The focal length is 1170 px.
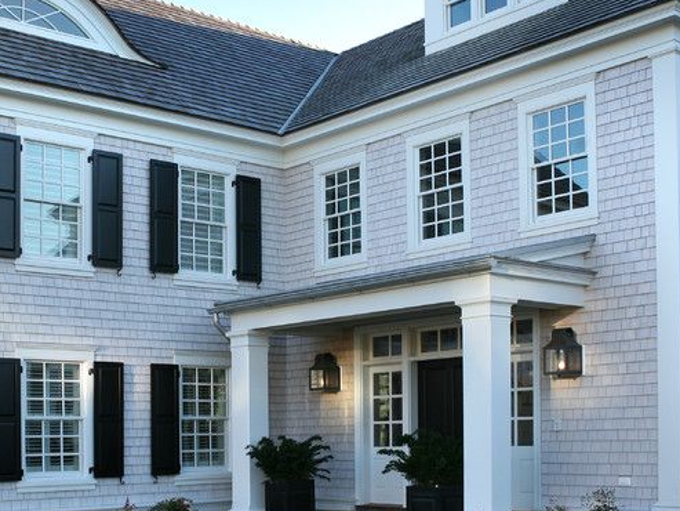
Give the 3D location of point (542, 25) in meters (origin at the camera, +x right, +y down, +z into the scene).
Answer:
(2.55, -2.91, 15.08)

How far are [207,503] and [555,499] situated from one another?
195 inches

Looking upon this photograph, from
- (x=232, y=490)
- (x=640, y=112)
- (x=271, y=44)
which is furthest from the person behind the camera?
(x=271, y=44)

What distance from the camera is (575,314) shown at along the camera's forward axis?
45.5ft

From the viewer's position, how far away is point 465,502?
12.7 metres

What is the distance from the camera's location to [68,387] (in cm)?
1495

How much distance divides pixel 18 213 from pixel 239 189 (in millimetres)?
3774

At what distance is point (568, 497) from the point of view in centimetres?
1365

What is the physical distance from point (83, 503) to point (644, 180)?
7.84 m

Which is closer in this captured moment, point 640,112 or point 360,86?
point 640,112

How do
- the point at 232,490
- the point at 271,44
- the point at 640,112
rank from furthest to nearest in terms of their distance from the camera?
the point at 271,44
the point at 232,490
the point at 640,112

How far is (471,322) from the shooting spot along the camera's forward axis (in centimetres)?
1278

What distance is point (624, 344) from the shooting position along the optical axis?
1335 centimetres

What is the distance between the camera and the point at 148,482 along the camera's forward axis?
1551 cm

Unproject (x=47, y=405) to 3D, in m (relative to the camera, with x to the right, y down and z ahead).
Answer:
(-3.73, 1.92, 14.70)

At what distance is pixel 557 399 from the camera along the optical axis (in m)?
13.9

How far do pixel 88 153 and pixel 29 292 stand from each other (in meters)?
2.07

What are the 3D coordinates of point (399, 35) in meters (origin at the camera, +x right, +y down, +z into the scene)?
(0.98, -3.67, 19.65)

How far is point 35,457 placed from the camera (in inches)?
570

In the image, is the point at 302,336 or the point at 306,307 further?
the point at 302,336

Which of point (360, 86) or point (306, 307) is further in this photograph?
point (360, 86)

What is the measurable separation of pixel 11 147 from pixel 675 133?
311 inches

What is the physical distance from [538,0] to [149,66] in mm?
5562
